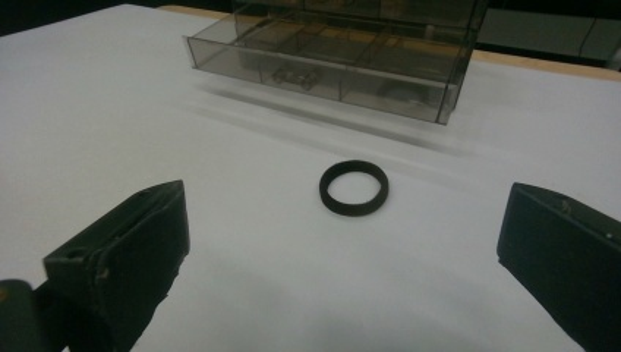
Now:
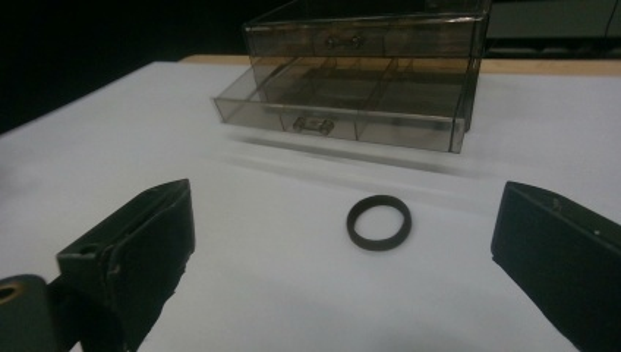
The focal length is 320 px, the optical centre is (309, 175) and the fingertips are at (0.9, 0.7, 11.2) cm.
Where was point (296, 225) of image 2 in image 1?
[264, 182]
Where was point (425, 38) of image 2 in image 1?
[423, 4]
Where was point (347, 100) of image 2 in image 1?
[334, 63]
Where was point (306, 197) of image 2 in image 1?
[279, 155]
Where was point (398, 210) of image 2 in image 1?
[375, 178]
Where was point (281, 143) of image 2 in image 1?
[258, 99]
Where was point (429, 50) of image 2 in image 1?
[426, 17]
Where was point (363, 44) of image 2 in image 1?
[358, 2]
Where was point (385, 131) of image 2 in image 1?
[371, 96]
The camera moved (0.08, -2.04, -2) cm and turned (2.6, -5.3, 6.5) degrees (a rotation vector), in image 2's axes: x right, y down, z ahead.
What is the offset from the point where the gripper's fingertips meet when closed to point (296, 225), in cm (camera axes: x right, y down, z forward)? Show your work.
In image 1: (264, 182)
Lens distortion: small
With the camera's turn undone = (264, 182) rotated by (-2.6, 5.3, -6.5) degrees = (296, 200)
Shift in y = 200 - 225 = -25 px
Pixels from centre = 200 - 175 = 25 px
Depth = (focal length * move down - pixels from centre * move ahead) / shift = (320 * (-2.04) - 25 * (-2)) / (-25) = (-652.8 - (-50)) / (-25) = -602.8 / (-25) = 24.1 cm
Right of the camera = (x - centre x) * depth / focal length = (296 - 309) * 24.1 / 320 = -1.0 cm
Down from the camera = (y - centre y) * depth / focal length = (225 - 175) * 24.1 / 320 = 3.8 cm
Offset = (right, down, depth) - fingertips = (-1.0, 3.8, 24.1) - (0.9, 0.7, 11.2) = (-1.9, 3.1, 12.9) cm
If I closed now, would that point be between the fingertips? no
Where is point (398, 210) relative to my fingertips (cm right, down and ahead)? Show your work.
In image 1: (375, 178)
Lens distortion: small
With the camera's turn undone = (375, 178) rotated by (-2.6, 5.3, -6.5) degrees = (407, 183)
Shift in y = 183 - 210 = -27 px
Pixels from centre = 183 - 175 = 8 px
Depth = (focal length * move down - pixels from centre * move ahead) / shift = (320 * (-2.04) - 8 * (-2)) / (-27) = (-652.8 - (-16)) / (-27) = -636.8 / (-27) = 23.6 cm
Right of the camera = (x - centre x) * depth / focal length = (398 - 309) * 23.6 / 320 = 6.6 cm
Down from the camera = (y - centre y) * depth / focal length = (210 - 175) * 23.6 / 320 = 2.6 cm
Offset = (right, down, depth) - fingertips = (6.6, 2.6, 23.6) - (0.9, 0.7, 11.2) = (5.7, 1.9, 12.4) cm
If I closed now, would that point be between the fingertips? no
